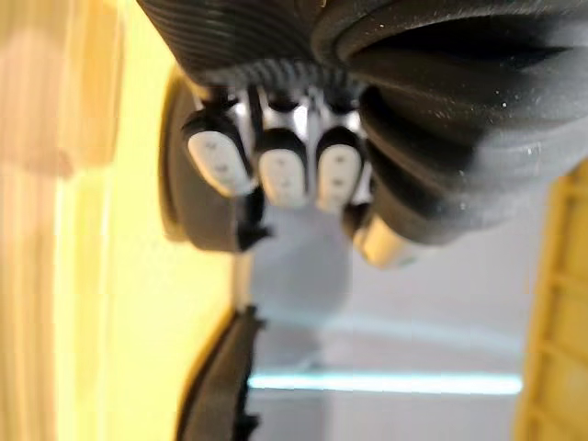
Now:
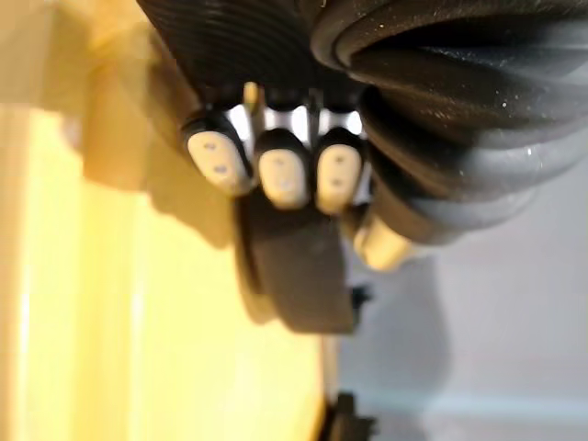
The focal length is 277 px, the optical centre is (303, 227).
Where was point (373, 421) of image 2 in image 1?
[263, 320]
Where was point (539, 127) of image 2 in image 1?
on the gripper
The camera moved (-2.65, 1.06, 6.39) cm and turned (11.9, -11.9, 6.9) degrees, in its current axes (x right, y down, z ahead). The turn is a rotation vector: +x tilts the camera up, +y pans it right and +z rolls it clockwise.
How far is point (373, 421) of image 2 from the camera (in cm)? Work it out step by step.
Same point in image 1: (263, 320)
Lens distortion: small
With the camera's turn undone = (263, 320) rotated by (-11.9, 11.9, -6.9) degrees = (336, 390)
Disparity in x = 336 - 373 = -37 px
Pixels from centre = 336 - 303 = 33 px
Depth = (focal length × move right - pixels from centre × move ahead) / disparity = (277 × (-2.65) - 33 × 6.39) / (-37) = (-734.05 - 210.87) / (-37) = -944.92 / (-37) = 25.5 cm
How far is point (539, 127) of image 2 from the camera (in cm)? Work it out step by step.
Same point in image 1: it moves with the camera, so can't triangulate
Estimated depth ≈ 4.8 cm
